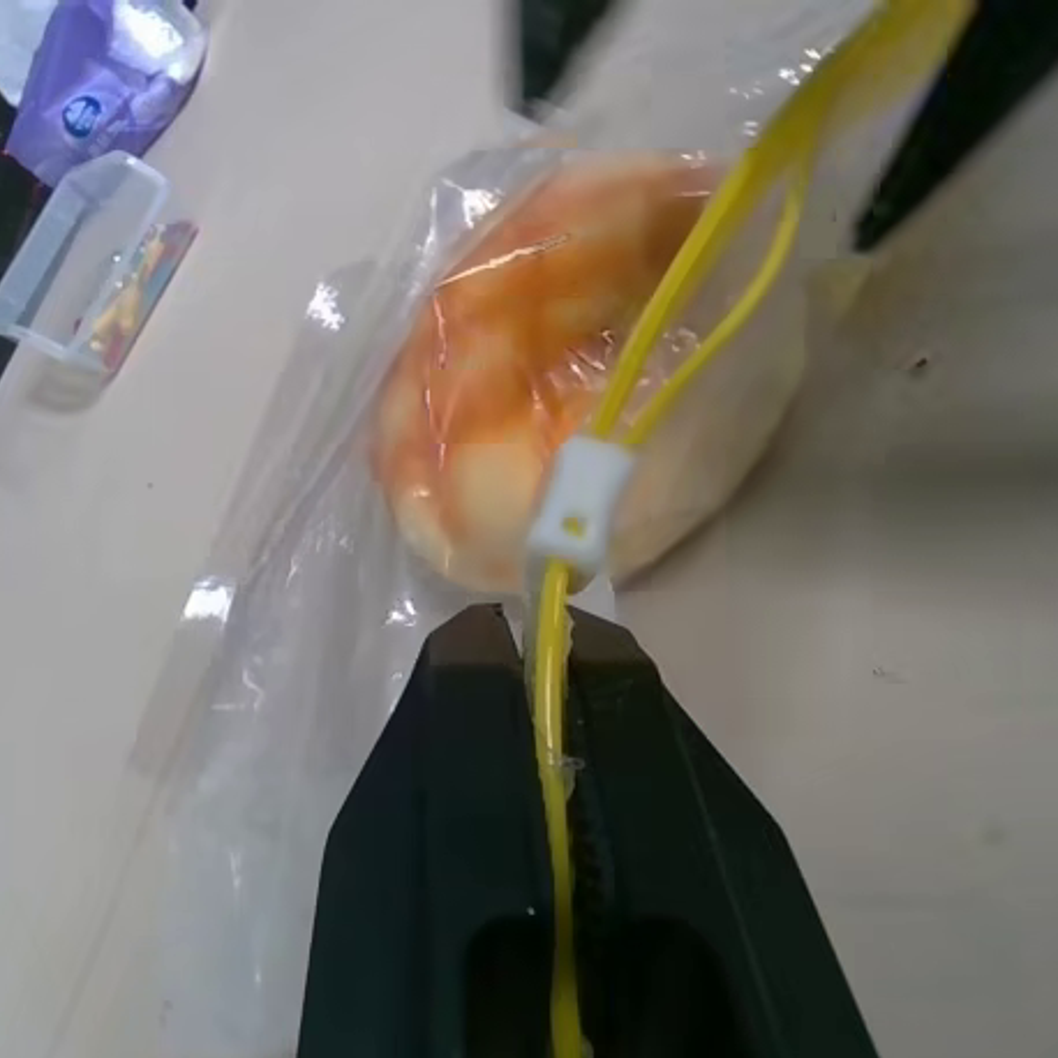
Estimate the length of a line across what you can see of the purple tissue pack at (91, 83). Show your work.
True size ≈ 9.2 cm
Endpoints: (33, 60), (175, 117)
Size in the image = √((175 - 33)² + (117 - 60)²) = 153 px
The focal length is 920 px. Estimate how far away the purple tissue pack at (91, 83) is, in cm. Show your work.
Depth = focal length × true size / size in the image = 920 × 9.2 / 153 = 55.3 cm
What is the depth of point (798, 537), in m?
0.155
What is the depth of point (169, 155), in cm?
53.2
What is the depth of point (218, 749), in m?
0.240
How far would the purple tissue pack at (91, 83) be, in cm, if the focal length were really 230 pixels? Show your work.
Depth = focal length × true size / size in the image = 230 × 9.2 / 153 = 13.8 cm
